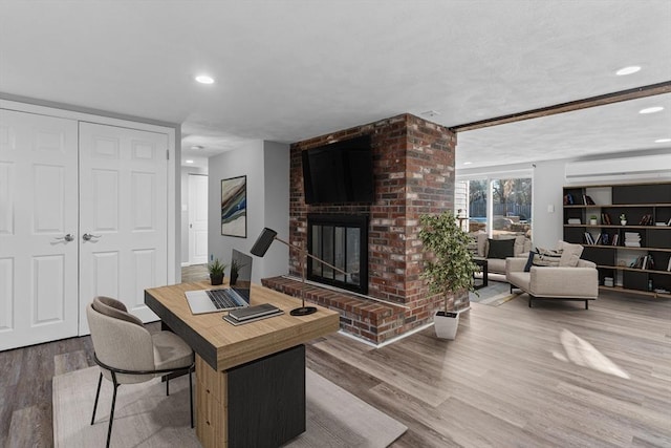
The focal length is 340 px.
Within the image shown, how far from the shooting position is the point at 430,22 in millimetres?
1835

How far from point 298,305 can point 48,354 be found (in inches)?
100

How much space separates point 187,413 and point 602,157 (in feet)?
23.1

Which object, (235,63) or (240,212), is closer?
(235,63)

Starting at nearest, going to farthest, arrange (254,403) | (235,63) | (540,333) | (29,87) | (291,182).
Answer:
(254,403) < (235,63) < (29,87) < (540,333) < (291,182)

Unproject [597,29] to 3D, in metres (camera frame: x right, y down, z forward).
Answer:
(1.45, -1.07, 1.90)

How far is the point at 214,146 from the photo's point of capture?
5258 millimetres

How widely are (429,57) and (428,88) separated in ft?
1.88

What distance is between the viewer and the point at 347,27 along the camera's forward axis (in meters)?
1.89

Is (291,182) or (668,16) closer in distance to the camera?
(668,16)

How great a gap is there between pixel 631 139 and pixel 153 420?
6.23m

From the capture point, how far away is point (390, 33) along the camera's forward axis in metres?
1.94

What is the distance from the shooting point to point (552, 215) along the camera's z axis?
6.46m

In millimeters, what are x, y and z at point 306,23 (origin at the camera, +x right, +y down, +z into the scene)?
(-156, -1083, 1853)

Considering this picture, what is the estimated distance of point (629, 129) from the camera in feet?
13.7

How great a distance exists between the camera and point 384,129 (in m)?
3.71

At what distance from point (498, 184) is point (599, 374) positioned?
5446mm

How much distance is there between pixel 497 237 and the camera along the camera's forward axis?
711 centimetres

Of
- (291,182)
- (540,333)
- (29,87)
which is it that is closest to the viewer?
(29,87)

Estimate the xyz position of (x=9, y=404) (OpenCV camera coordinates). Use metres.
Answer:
(-2.09, 1.16, 2.20)

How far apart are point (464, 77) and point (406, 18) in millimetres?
976

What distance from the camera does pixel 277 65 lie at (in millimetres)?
2375

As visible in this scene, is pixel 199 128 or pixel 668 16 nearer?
pixel 668 16
